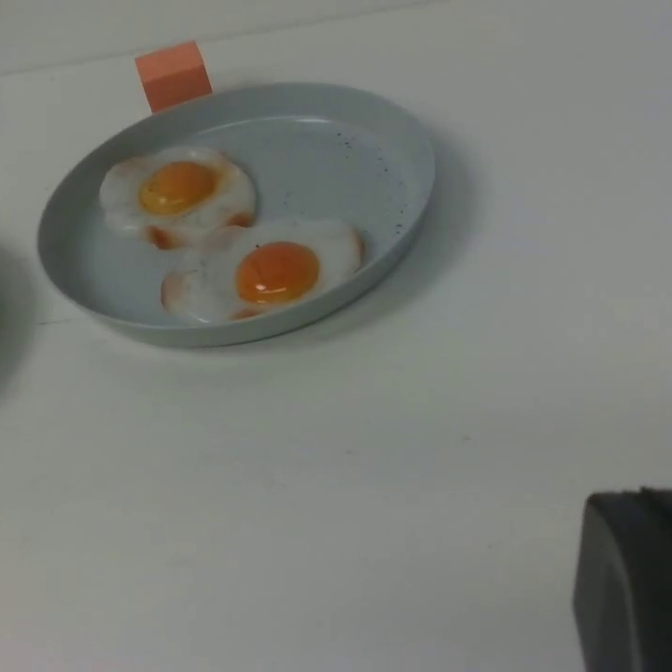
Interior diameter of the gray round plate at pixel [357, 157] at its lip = 18.0 cm
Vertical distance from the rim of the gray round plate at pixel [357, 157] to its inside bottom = 1.6 cm
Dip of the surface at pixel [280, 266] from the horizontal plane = 6°
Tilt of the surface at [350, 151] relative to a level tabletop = 2°
